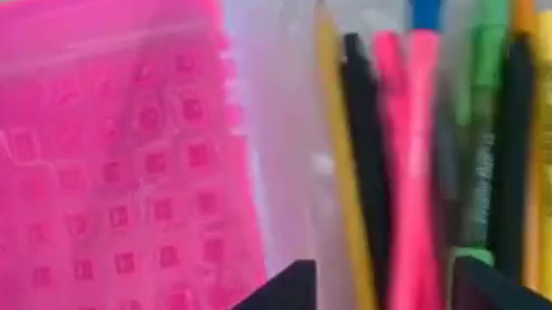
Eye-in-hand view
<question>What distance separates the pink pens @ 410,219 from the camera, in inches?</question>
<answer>6.5 in</answer>
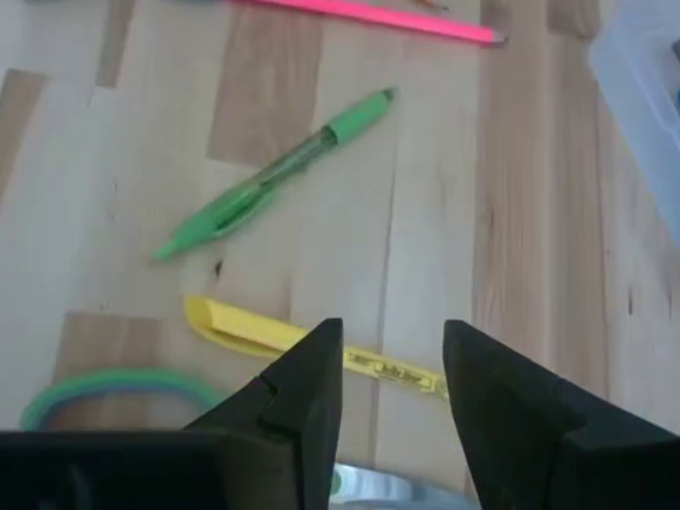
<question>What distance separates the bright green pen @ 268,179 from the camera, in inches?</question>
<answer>8.3 in</answer>
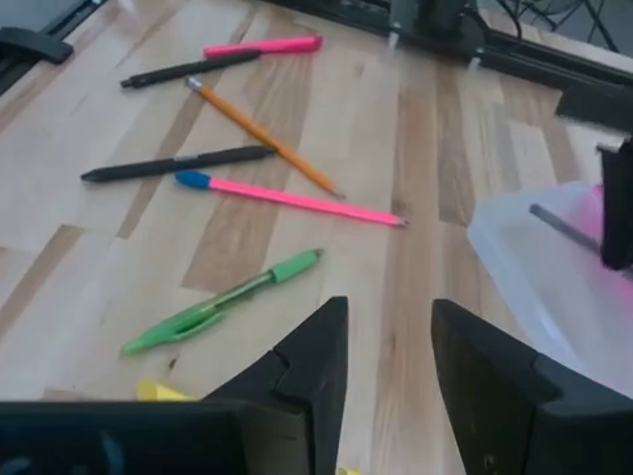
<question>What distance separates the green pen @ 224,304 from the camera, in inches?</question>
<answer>10.8 in</answer>
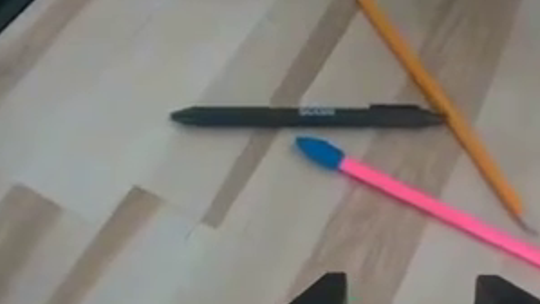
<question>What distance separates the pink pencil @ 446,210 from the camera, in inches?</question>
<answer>11.6 in</answer>
